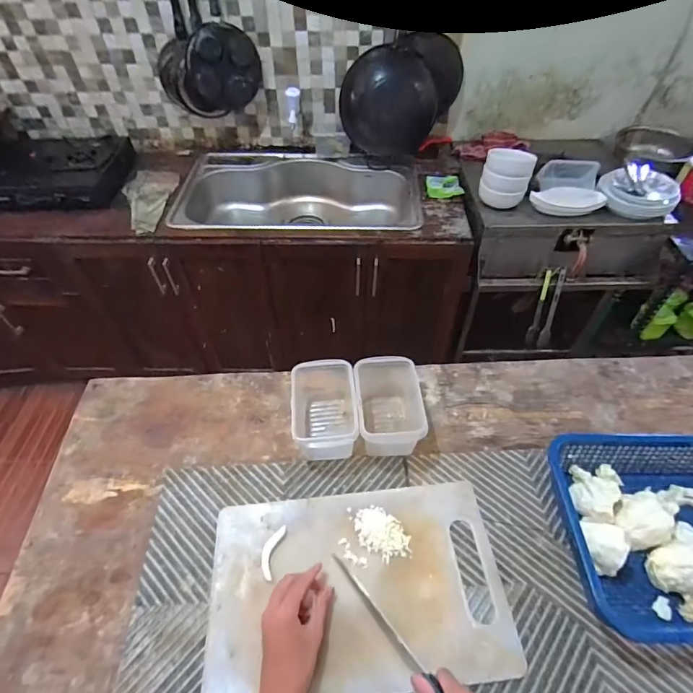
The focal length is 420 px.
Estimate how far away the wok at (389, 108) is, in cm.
141.0
